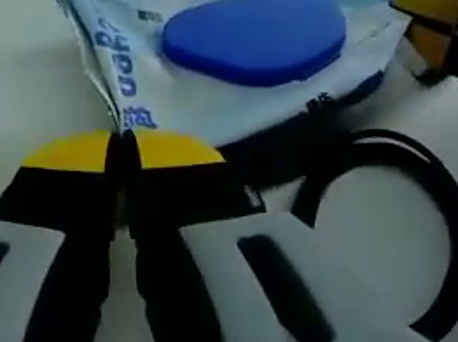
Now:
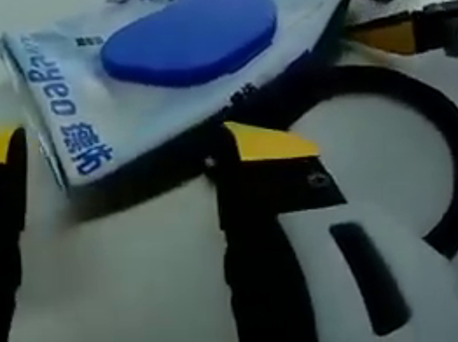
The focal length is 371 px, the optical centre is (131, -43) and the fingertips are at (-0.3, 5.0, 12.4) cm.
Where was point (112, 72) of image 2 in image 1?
[172, 55]
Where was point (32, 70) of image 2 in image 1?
[100, 32]
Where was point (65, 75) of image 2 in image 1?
[130, 47]
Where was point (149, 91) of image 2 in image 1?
[212, 84]
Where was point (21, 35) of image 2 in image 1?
out of view
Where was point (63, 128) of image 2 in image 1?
[124, 110]
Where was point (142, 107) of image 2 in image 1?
[204, 101]
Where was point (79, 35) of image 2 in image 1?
[141, 7]
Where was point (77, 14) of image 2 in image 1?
out of view
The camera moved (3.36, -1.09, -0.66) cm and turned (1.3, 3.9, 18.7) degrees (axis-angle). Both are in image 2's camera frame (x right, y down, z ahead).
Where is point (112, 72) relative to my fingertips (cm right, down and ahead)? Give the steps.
Same point in image 1: (172, 55)
Lens distortion: small
Without the rotation = (172, 55) rotated by (-1.3, -3.9, -18.7) degrees = (178, 49)
Disparity in x = 178 - 112 = 66 px
Pixels from centre = 178 - 131 = 47 px
Depth = (focal length × move right - pixels from centre × move ahead) / disparity = (371 × 3.36 - 47 × (-0.66)) / 66 = (1246.56 - (-31.02)) / 66 = 1277.58 / 66 = 19.4 cm
Right of the camera ≈ -1.0 cm
Down from the camera ≈ 6.2 cm
From the fingertips = (right, down, depth) - fingertips = (-1.0, 6.2, 19.4) - (-0.3, 5.0, 12.4) = (-0.7, 1.2, 7.0) cm
Between the fingers? no
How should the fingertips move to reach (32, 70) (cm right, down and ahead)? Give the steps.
Same point in image 1: (100, 32)
Lens distortion: too large to triangulate
Depth ≈ 17.1 cm
Right of the camera ≈ -4.9 cm
Down from the camera ≈ 5.6 cm
From the fingertips = (right, down, depth) - fingertips = (-4.9, 5.6, 17.1) - (-0.3, 5.0, 12.4) = (-4.6, 0.6, 4.7) cm
Between the fingers? no
